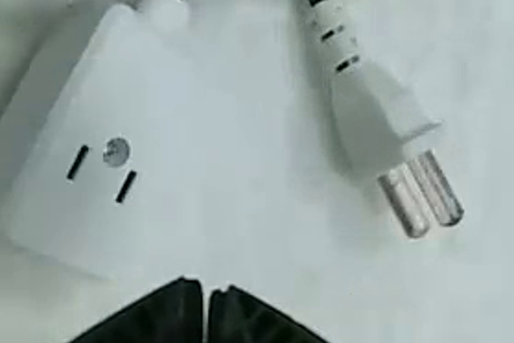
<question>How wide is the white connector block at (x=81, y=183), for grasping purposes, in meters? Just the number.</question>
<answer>0.040</answer>
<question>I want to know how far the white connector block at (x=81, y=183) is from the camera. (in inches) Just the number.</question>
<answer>5.9</answer>
